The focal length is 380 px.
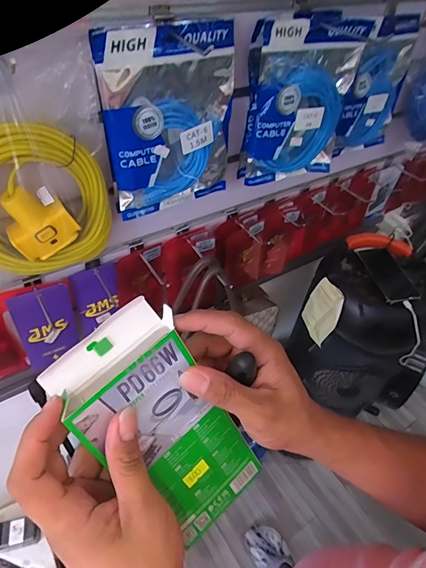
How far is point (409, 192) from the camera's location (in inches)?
40.21

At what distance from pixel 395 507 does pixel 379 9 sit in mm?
654

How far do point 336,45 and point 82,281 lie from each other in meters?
0.483

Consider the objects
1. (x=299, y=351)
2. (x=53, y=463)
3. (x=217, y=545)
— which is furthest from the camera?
(x=217, y=545)

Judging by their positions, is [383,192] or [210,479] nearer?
[210,479]

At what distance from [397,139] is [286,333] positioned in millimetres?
628

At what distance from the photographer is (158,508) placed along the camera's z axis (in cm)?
24.0

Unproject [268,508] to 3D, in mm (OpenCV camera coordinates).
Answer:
(188, 764, 1277)

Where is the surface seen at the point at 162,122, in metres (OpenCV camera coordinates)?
(-0.061, -0.195, 0.452)

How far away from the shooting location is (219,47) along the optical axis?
440 millimetres

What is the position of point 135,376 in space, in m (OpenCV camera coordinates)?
(-0.052, 0.063, 0.254)

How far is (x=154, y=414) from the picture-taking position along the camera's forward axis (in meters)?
0.268

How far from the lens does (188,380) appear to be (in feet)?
0.881

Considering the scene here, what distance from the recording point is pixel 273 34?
0.454 m

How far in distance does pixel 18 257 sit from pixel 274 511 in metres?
1.236

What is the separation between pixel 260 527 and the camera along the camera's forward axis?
1.211 m

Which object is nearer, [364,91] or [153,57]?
[153,57]

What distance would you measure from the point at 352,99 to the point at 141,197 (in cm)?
38.9

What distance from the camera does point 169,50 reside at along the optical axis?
414mm

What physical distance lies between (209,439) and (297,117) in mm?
451

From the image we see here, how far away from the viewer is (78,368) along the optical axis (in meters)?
0.256

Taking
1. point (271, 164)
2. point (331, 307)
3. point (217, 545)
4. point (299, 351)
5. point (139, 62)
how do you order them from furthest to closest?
point (217, 545)
point (299, 351)
point (331, 307)
point (271, 164)
point (139, 62)
